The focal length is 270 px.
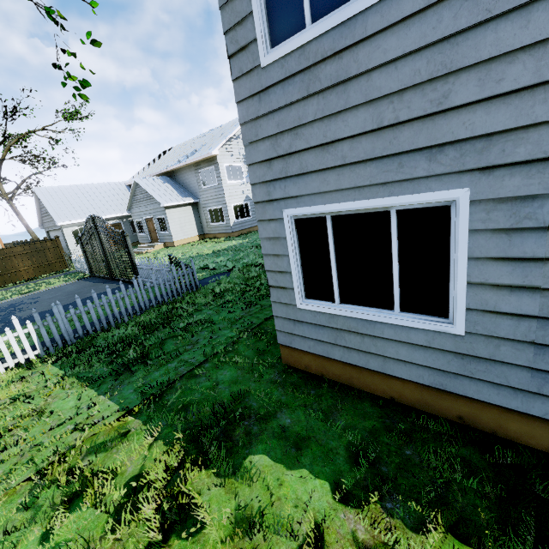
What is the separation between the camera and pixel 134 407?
420 centimetres

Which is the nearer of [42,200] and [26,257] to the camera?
[26,257]

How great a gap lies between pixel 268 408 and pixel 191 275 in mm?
6800

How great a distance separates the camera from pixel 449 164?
2348 millimetres

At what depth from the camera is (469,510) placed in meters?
2.30

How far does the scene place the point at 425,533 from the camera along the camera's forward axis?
6.97ft

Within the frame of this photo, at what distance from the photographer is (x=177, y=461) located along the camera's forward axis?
10.5ft

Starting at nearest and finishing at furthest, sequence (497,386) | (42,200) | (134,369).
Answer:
(497,386) → (134,369) → (42,200)

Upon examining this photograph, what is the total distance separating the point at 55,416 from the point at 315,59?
608cm

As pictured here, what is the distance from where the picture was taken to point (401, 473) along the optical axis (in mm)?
2676

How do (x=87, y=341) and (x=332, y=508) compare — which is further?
(x=87, y=341)

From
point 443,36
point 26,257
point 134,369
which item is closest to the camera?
point 443,36

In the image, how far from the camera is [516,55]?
1924mm

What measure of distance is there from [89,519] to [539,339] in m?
4.50

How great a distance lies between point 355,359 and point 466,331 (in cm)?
136

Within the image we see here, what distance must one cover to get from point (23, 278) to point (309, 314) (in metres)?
22.4

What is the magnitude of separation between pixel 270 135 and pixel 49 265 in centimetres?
2245

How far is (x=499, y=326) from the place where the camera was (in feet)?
8.17

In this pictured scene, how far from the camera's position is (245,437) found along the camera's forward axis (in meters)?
3.36

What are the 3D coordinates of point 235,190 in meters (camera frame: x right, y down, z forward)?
(-3.11, -6.74, 21.91)

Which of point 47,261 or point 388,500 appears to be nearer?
point 388,500

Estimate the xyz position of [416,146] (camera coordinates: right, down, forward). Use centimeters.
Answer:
(127, -114, 245)

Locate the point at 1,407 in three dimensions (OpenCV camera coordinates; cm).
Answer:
(-477, 233, 479)
